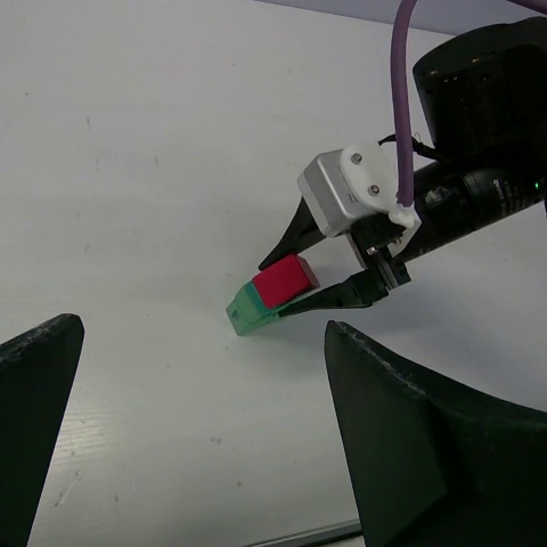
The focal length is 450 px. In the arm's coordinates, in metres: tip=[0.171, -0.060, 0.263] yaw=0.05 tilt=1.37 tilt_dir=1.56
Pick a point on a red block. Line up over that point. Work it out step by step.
Red block: pixel (291, 278)
Spot straight below the gripper: (121, 434)
Offset right in the image ~ 0.113 m
Offset up in the image ~ 0.112 m
Image right, in the arm's axes = (cos(yaw), sin(yaw)) = (cos(0.05), sin(0.05)) = (0.999, 0.050)
Image up, in the arm's axes = (-sin(yaw), cos(yaw)) = (-0.050, 0.999)
Move = offset right * image right + offset up * image up = 0.113 * (0.999, 0.050) + 0.112 * (-0.050, 0.999) = (0.107, 0.118) m
Goal = tip + move = (0.171, -0.060) + (0.107, 0.118) = (0.278, 0.058) m
Distance to move = sqrt(0.107**2 + 0.118**2) = 0.159 m
Lined up already (within 0.02 m)? 0.159 >= 0.02, so no
